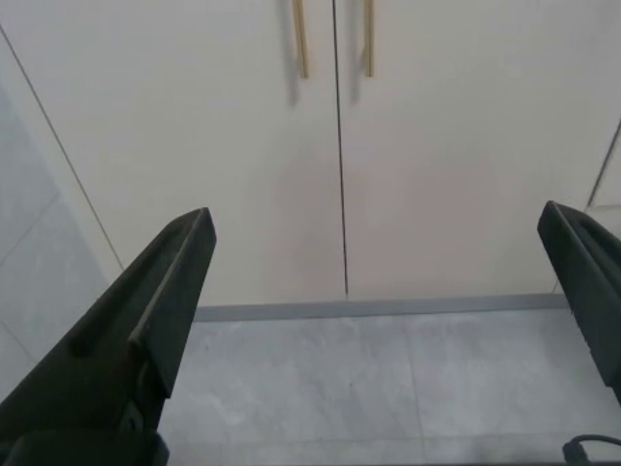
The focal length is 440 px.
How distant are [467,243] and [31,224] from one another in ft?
2.297

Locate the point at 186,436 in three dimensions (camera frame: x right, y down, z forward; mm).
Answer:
(-228, 376, 821)

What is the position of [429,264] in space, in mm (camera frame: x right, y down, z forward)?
(227, 60, 818)

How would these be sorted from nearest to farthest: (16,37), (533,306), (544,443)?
(16,37), (544,443), (533,306)

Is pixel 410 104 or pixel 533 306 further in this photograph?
pixel 533 306

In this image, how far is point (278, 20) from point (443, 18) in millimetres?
206

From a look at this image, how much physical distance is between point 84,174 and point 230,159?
23.2 centimetres

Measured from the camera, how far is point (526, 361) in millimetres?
859

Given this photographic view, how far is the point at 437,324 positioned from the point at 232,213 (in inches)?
20.37

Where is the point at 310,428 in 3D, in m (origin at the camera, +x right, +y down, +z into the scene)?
(0.001, 0.361, 0.806)

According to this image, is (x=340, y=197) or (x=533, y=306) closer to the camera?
(x=340, y=197)

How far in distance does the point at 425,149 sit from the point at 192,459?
661 mm

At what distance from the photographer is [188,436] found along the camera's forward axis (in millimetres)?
820

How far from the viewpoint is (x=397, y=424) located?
0.791 meters

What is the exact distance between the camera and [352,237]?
0.780m

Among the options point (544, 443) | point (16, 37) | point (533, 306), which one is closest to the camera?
point (16, 37)

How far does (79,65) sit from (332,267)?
50.3 cm

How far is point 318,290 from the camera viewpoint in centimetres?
87.5

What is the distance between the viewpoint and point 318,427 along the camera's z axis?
0.804 metres

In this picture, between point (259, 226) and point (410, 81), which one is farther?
point (259, 226)

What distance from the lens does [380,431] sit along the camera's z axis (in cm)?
78.6

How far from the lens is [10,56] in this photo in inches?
23.48

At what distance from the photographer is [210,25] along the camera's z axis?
55.8 centimetres
